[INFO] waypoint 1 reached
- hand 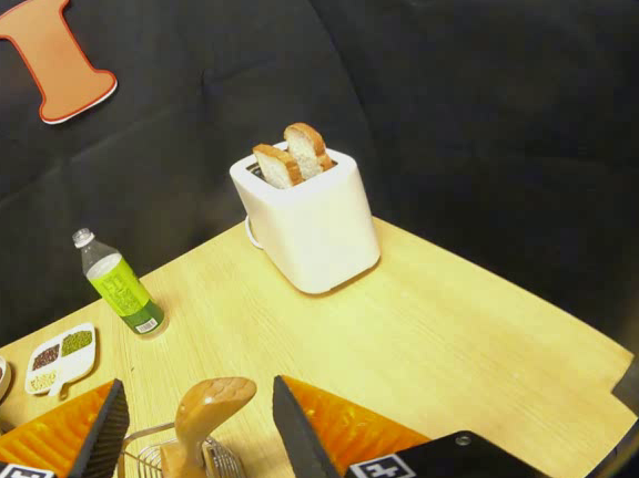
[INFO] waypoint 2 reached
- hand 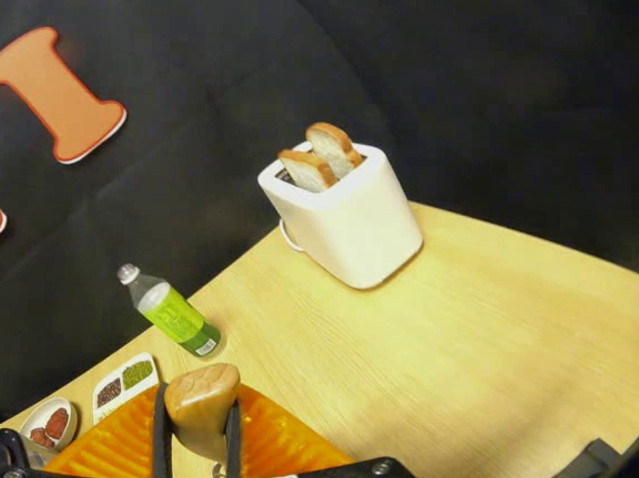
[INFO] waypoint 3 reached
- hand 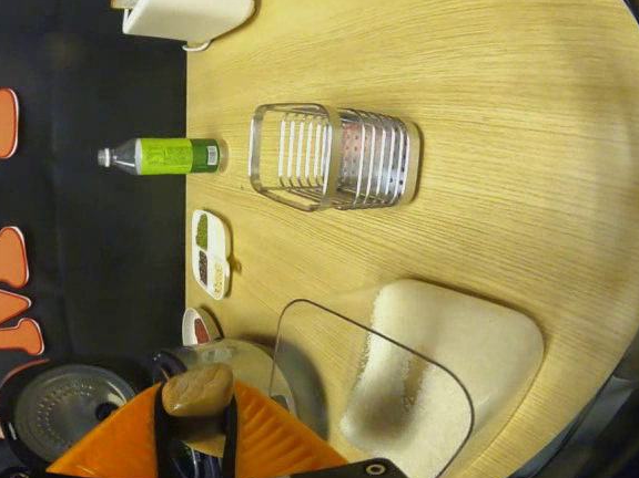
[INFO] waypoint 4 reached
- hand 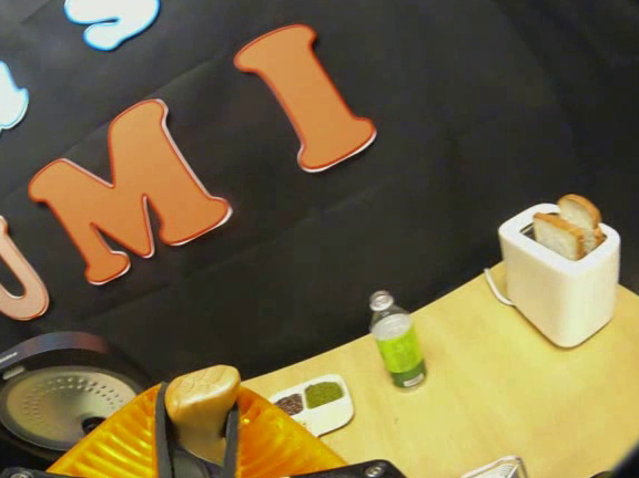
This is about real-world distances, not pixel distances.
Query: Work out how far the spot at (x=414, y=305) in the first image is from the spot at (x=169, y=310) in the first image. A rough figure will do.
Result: 34 cm
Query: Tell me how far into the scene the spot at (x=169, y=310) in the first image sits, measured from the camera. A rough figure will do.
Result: 48 cm
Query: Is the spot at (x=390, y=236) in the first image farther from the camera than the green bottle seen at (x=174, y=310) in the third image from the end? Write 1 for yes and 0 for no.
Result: 1
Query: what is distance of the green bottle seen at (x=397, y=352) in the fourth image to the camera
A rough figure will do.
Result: 46 cm
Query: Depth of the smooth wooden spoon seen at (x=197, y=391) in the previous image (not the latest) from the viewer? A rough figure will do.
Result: 11 cm
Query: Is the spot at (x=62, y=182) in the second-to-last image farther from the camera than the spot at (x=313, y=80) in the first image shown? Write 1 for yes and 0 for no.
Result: 0
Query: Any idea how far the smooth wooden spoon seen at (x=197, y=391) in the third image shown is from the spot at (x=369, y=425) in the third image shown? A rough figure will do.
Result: 22 cm
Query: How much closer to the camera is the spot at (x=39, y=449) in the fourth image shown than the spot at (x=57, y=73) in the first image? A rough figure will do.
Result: 15 cm
